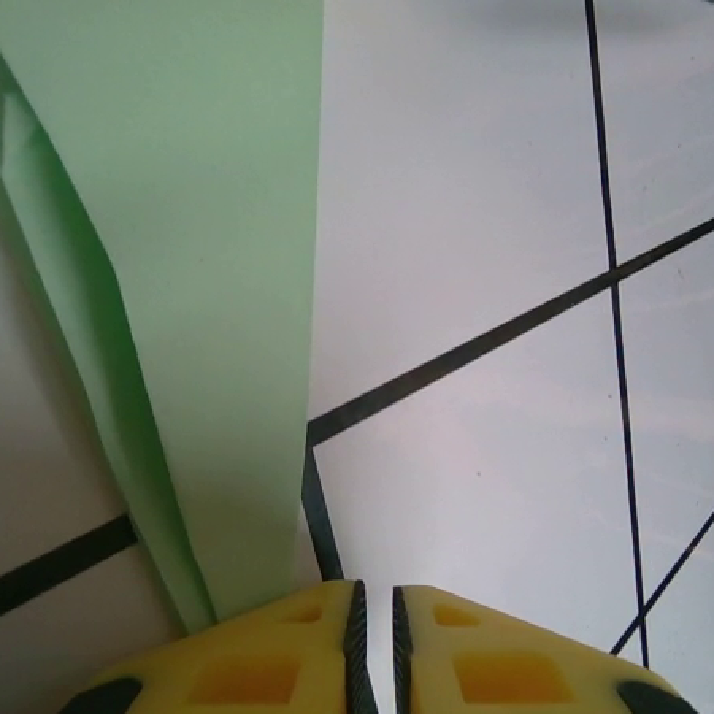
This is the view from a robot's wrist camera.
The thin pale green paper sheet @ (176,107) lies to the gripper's left.
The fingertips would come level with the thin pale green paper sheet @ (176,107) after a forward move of 0.010 m.
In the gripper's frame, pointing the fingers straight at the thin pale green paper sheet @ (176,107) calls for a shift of 0.024 m left and 0.069 m up.
